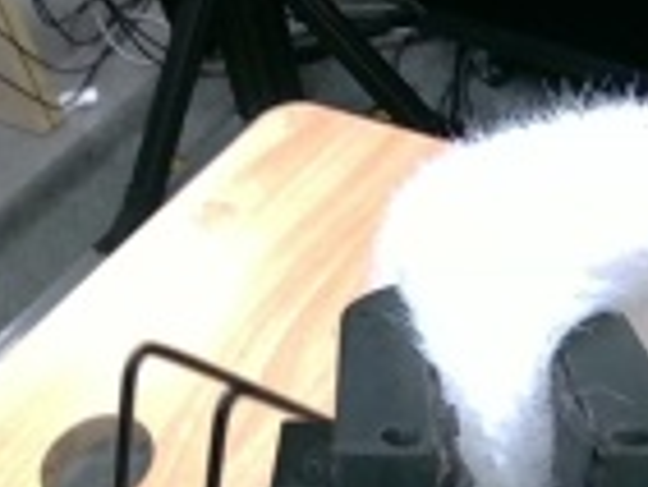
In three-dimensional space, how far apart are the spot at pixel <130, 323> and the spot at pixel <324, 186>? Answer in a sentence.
Taking depth into account, the spot at pixel <130, 323> and the spot at pixel <324, 186> are 12.7 centimetres apart.
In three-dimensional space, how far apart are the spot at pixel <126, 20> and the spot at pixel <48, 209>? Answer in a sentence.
Taking depth into account, the spot at pixel <126, 20> and the spot at pixel <48, 209> are 48.6 centimetres apart.
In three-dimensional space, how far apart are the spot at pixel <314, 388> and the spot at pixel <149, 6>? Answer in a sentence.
Taking depth into account, the spot at pixel <314, 388> and the spot at pixel <149, 6> are 160.3 centimetres apart.
